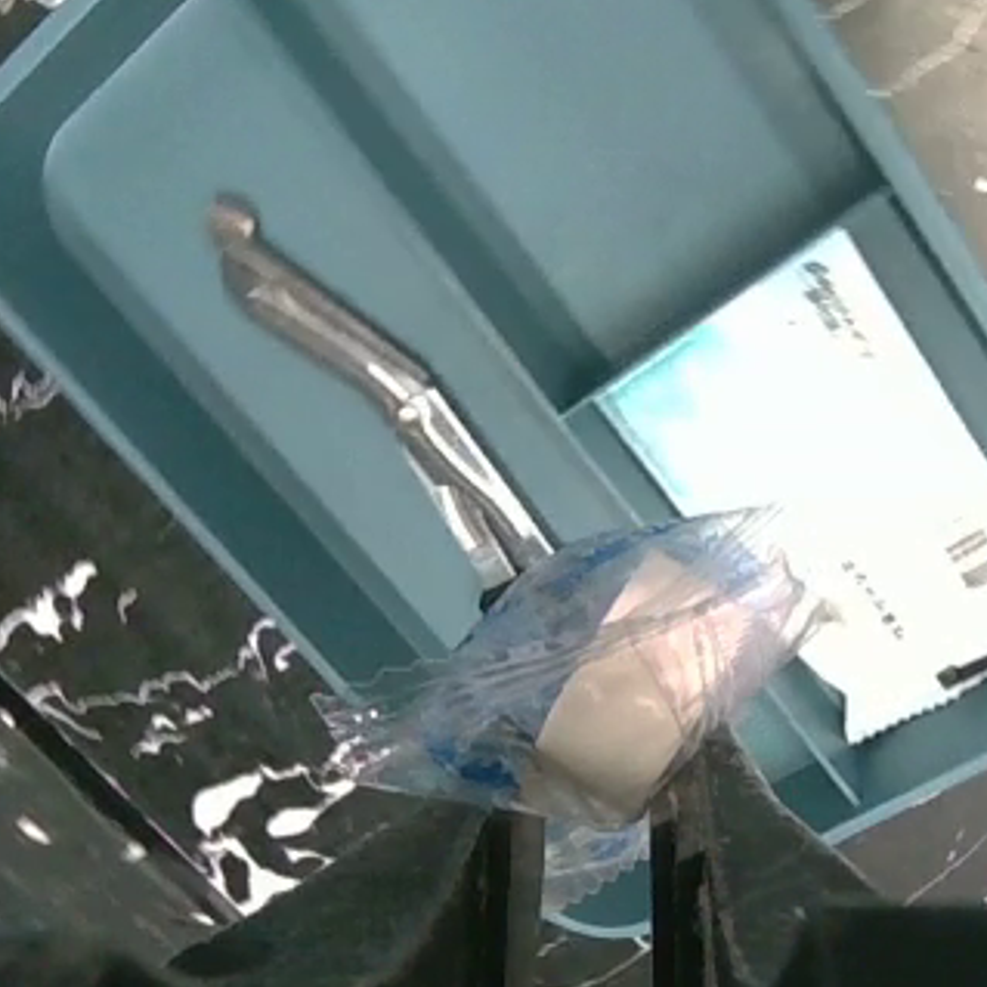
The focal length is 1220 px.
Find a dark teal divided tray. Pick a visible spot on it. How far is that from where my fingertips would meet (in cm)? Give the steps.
Where the fingertips would meet: pixel (604, 721), depth ≈ 14.9 cm
Dark teal divided tray: pixel (521, 78), depth ≈ 22.7 cm
Ahead = object depth - fingertip depth = 22.7 - 14.9 = 7.8 cm
Right of the fingertips ≈ -2.0 cm
Down from the fingertips ≈ -11.1 cm
Total distance = √(ahead² + right² + down²) = √(7.8² + (-2.0)² + (-11.1)²) = 13.7 cm
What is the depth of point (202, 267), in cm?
25.1
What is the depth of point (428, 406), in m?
0.256
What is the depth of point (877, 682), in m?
0.267
